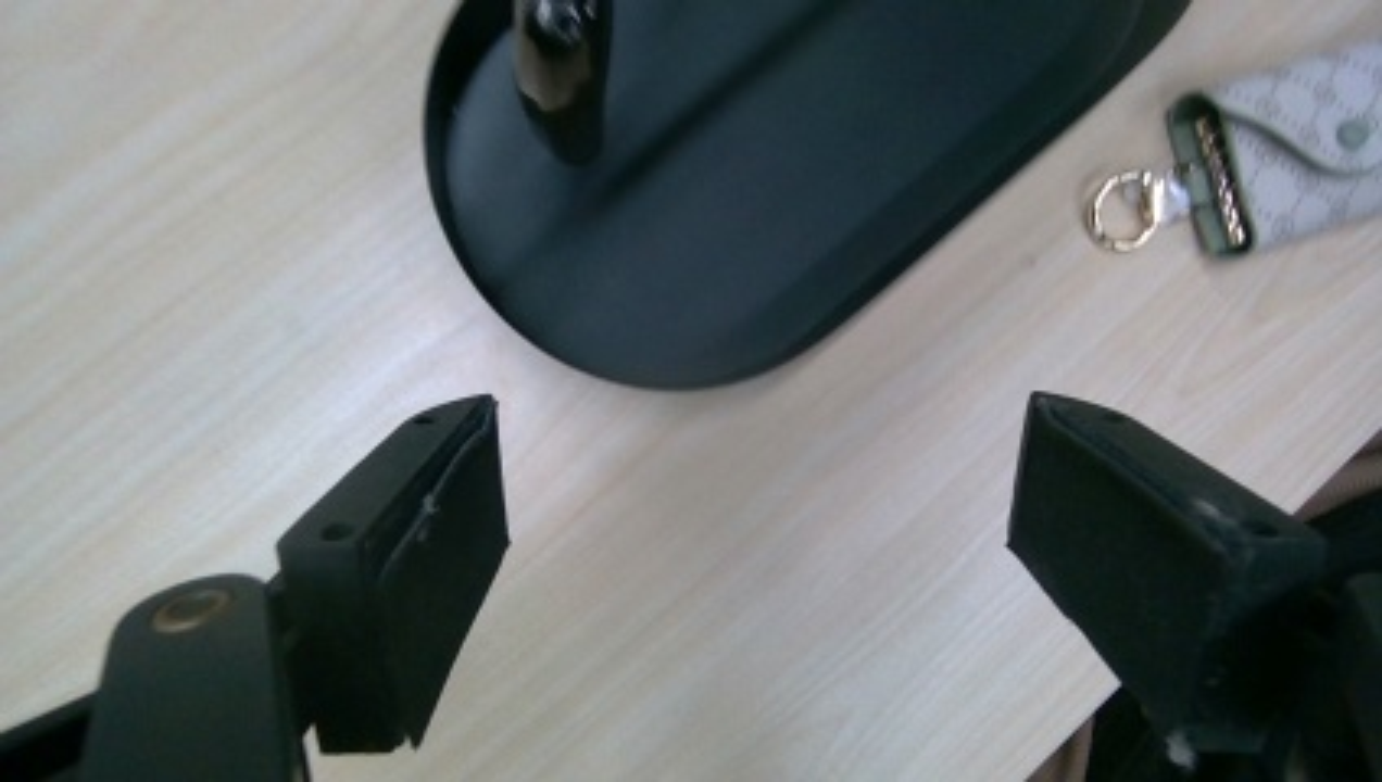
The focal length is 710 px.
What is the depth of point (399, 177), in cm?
23.3
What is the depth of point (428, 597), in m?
0.07
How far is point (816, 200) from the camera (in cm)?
25.2
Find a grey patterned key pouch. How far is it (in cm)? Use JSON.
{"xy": [1272, 177], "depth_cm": 25.3}
